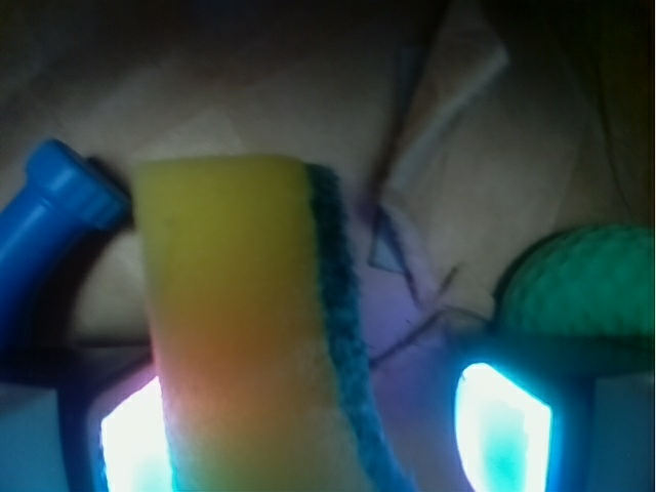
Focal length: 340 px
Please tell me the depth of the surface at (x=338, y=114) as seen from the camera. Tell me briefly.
Approximately 7.7 centimeters.
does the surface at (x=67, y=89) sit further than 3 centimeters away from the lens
Yes
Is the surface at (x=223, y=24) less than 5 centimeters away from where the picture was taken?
No
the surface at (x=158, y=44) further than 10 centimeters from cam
No
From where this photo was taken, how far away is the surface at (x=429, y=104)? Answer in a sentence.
I'd estimate 7.4 centimeters.
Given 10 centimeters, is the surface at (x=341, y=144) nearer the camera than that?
Yes
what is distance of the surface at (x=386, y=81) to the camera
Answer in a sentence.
The camera is 7.7 centimeters from the surface at (x=386, y=81).
